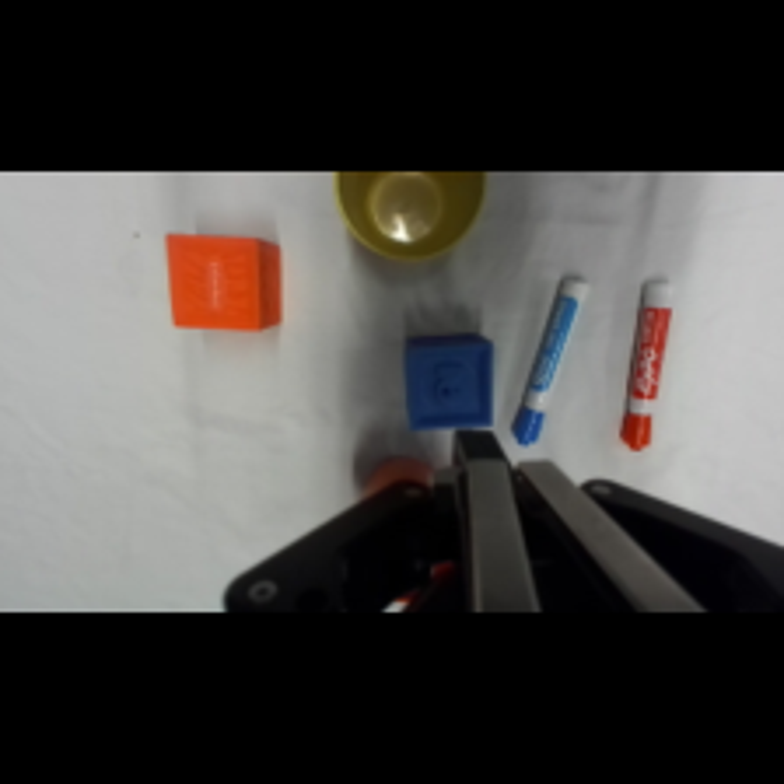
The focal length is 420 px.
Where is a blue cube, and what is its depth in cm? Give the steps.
Location: (446, 379)
Opposite edges: (449, 337), (449, 428)
Span in the image = 428 - 337 = 91 px
True span ≈ 6.2 cm
Depth = focal length * true span / span in the image = 420 * 6.2 / 91 = 28.6 cm
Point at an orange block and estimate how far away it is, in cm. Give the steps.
Location: (215, 281)
Opposite edges: (225, 239), (225, 327)
Span in the image = 327 - 239 = 88 px
True span ≈ 5.3 cm
Depth = focal length * true span / span in the image = 420 * 5.3 / 88 = 25.3 cm
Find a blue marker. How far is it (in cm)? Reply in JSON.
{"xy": [572, 292], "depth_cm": 30.4}
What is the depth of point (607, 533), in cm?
8.6
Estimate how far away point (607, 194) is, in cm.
30.0
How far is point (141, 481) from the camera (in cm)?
35.1
